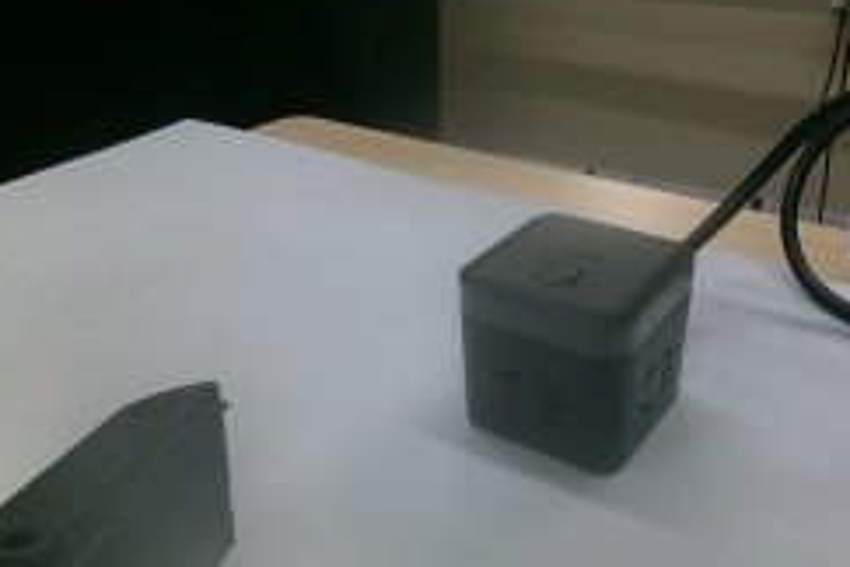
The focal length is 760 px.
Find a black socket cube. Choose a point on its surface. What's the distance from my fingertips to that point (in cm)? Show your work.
Where the fingertips would meet: at (538, 414), depth ≈ 11.2 cm
Black socket cube: at (575, 288), depth ≈ 22.3 cm
Ahead = object depth − fingertip depth = 22.3 − 11.2 = 11.1 cm
Right of the fingertips ≈ 2.0 cm
Down from the fingertips ≈ -3.0 cm
Straight-line distance = √(ahead² + right² + down²) = √(11.1² + 2.0² + (-3.0)²) = 11.7 cm
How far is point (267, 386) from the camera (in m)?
0.29
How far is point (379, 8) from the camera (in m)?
1.16
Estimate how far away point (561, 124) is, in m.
1.59
